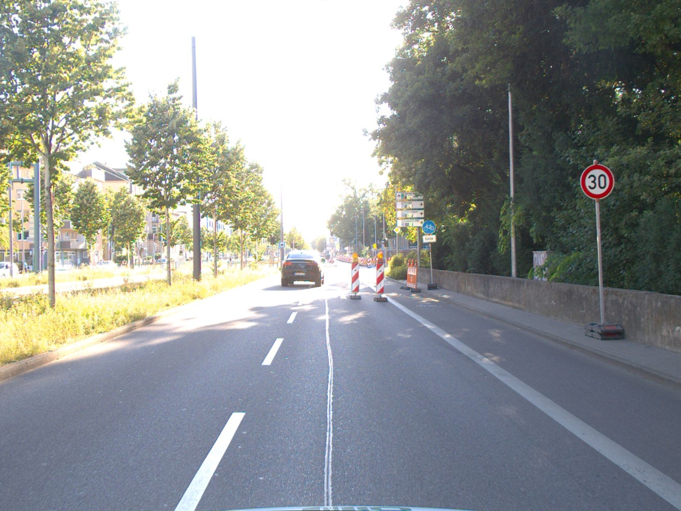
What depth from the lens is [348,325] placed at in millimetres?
15379

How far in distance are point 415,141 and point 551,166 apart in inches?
412

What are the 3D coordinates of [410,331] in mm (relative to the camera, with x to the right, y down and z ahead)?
(1440, 1500, 14312)

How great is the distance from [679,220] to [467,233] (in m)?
20.7

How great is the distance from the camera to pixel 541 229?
61.2 feet

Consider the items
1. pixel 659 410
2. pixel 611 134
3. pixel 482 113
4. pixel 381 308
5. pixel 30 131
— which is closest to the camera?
pixel 659 410

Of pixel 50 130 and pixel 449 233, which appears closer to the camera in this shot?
pixel 50 130

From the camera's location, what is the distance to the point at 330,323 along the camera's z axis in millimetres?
16132

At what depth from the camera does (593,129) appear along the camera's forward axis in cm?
1503

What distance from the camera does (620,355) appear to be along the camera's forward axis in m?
10.3

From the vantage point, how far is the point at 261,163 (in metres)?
43.6

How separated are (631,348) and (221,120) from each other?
25.7 meters

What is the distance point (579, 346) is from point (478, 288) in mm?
12105

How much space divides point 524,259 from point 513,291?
169 inches

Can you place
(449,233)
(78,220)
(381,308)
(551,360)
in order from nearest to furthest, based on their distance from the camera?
(551,360)
(381,308)
(449,233)
(78,220)

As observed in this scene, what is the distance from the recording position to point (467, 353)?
11183mm

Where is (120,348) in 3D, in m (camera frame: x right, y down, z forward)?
(-3.66, 1.47, 11.35)

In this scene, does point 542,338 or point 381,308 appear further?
point 381,308

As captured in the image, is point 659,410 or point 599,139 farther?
point 599,139

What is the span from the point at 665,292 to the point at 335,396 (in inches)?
300

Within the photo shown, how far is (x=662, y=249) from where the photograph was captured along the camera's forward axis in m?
12.1

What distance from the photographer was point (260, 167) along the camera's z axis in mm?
43580

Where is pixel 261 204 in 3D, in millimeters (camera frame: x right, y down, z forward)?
(-6016, -3739, 52296)
